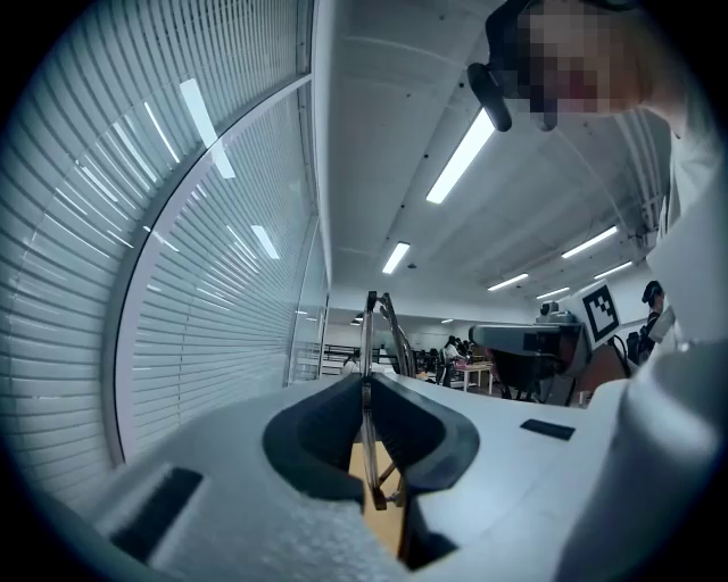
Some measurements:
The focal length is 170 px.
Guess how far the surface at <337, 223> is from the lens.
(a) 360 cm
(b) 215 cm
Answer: a
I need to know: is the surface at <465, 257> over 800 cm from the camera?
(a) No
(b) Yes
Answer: a
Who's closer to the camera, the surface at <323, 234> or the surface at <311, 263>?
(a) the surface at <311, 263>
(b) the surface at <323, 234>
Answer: a
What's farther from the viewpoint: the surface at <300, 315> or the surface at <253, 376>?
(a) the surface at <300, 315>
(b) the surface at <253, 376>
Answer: a
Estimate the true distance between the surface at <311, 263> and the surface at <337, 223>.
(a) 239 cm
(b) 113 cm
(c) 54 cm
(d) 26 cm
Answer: a
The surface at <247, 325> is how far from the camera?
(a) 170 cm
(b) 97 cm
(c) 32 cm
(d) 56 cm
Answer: d
